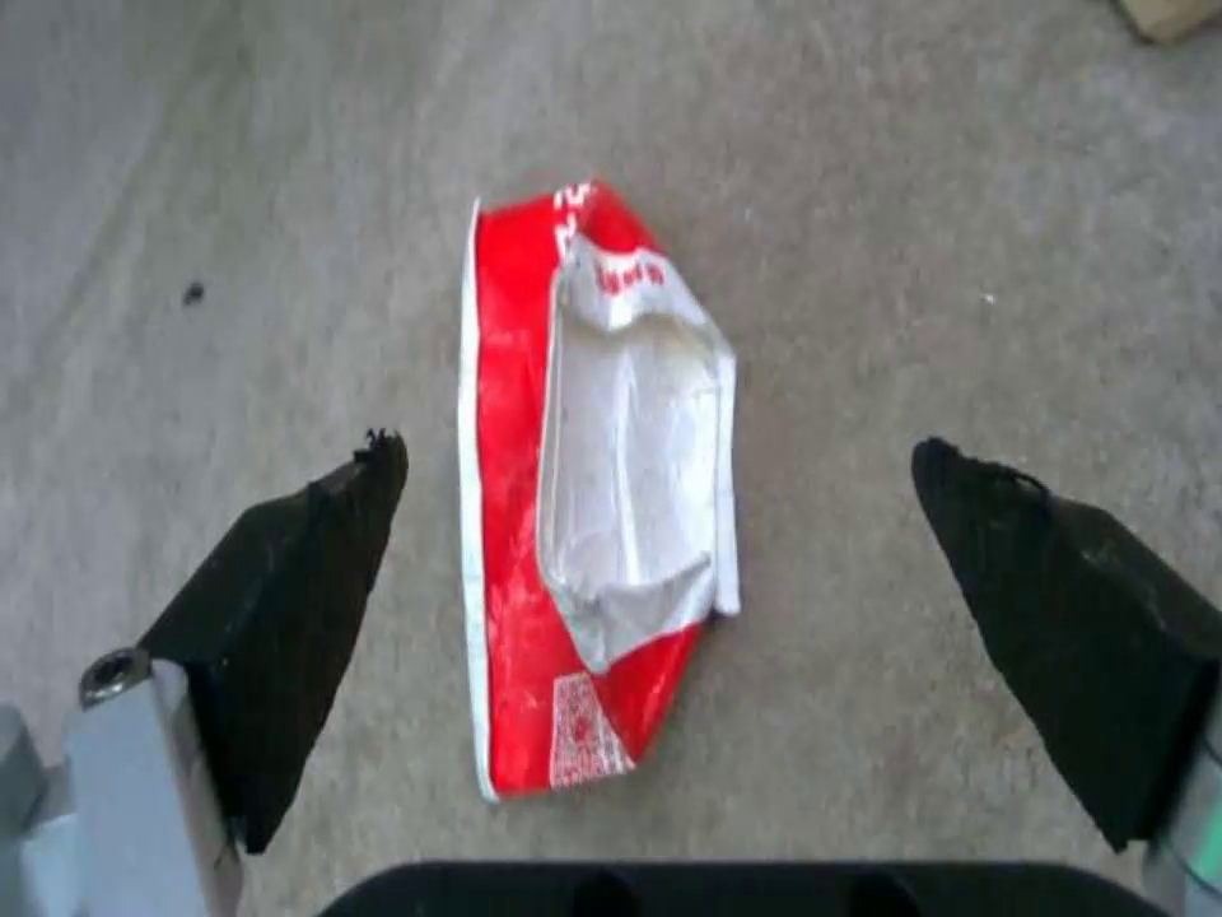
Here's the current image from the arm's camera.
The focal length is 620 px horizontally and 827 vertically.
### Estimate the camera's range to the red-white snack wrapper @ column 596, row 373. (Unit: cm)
Depth: 19.0 centimeters.

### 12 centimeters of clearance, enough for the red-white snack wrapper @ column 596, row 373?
Yes

